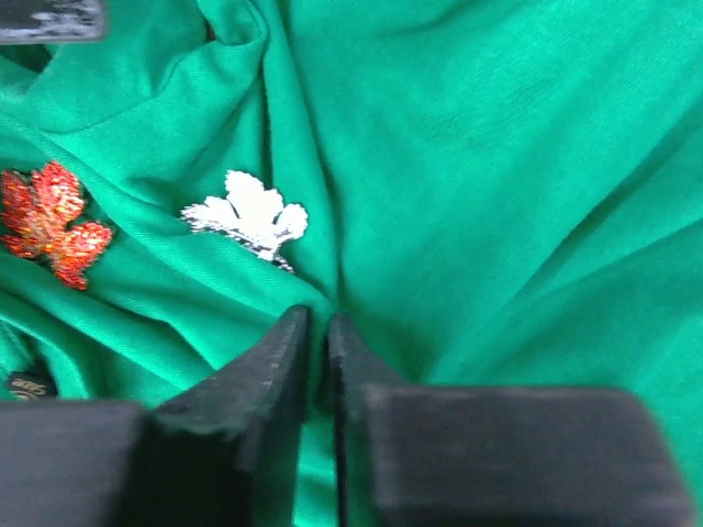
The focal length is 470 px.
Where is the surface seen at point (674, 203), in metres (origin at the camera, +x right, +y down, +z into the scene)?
(0.086, -0.016, 0.128)

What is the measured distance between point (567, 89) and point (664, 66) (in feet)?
0.07

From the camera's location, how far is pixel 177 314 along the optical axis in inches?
5.91

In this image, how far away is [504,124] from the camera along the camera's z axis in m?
0.13

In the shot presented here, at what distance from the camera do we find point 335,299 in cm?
14.5

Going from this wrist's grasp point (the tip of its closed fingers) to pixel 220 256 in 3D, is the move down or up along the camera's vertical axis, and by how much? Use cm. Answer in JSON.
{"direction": "up", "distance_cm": 1.9}

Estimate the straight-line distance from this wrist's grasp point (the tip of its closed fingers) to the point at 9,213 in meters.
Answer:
0.11

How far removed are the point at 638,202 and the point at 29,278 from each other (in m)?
0.19

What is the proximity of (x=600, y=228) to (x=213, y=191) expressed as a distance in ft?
0.37

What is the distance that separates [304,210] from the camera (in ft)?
0.46

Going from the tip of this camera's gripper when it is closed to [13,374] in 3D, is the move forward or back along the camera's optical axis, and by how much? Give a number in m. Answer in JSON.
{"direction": "forward", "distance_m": 0.020}

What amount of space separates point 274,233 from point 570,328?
0.09m

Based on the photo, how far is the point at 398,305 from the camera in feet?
0.48

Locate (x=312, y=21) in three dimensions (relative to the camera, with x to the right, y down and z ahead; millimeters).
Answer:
(-11, -70, 134)

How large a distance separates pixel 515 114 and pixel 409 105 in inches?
1.15

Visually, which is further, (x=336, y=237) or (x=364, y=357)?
(x=336, y=237)

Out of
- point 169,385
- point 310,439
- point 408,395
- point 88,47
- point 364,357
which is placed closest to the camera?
point 408,395

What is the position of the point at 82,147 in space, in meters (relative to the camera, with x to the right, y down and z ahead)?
(-0.076, -0.033, 0.130)

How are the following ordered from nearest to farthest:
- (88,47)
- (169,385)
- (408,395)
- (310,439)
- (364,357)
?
(408,395)
(364,357)
(88,47)
(310,439)
(169,385)

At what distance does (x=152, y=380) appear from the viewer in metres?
0.17

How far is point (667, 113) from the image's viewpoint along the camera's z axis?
0.407ft

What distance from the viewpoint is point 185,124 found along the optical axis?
0.434 feet

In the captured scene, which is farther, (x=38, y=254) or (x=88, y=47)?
(x=38, y=254)

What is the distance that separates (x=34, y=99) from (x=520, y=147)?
0.440ft

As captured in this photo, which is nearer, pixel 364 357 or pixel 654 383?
pixel 364 357

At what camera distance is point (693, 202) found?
12.6cm

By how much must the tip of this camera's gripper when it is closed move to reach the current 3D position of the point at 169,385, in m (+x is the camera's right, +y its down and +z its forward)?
(-0.054, 0.026, 0.015)
